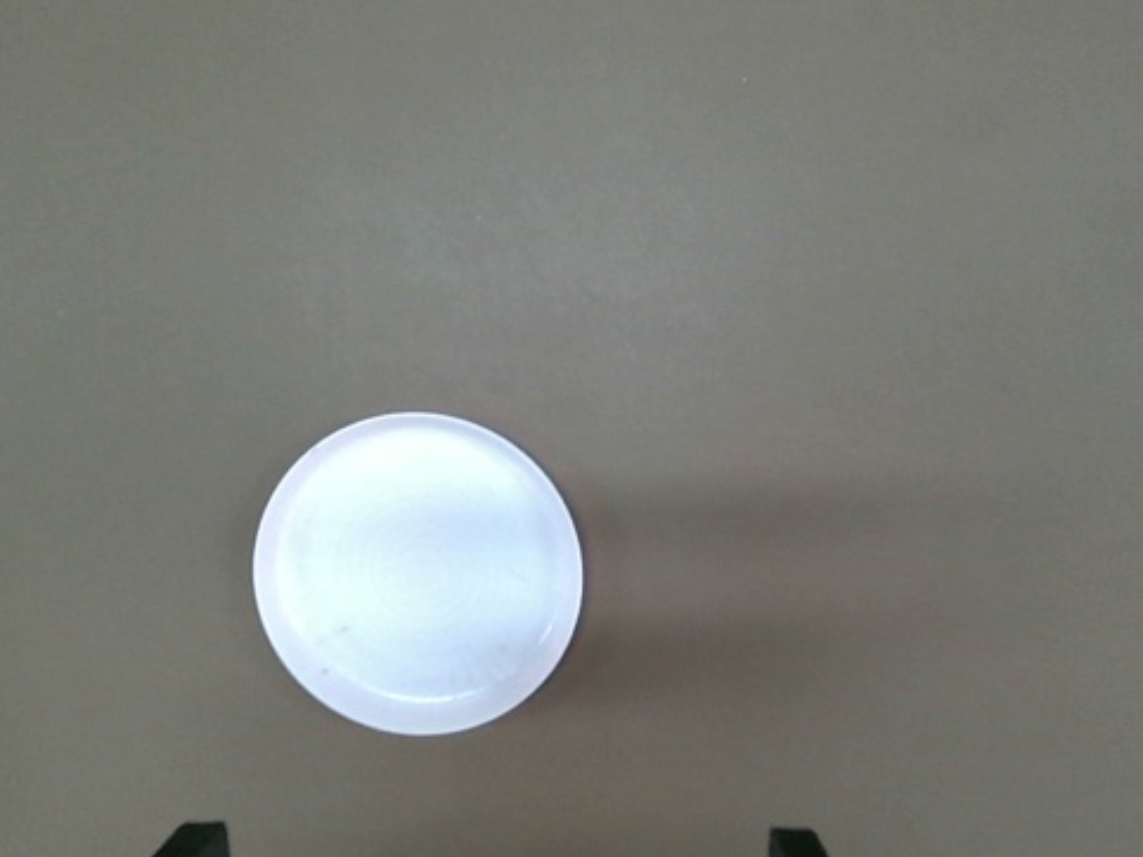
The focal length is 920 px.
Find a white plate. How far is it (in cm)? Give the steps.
Pixel: (417, 571)
Endpoints: (252, 574), (583, 574)
Apparent size = 583 − 252 = 331 px
Actual size ≈ 18.6 cm
Distance from the camera = focal length × actual size ÷ apparent size = 920 × 18.6 ÷ 331 = 51.7 cm
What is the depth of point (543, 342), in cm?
51.1
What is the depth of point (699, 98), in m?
0.49
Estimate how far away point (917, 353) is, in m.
0.51
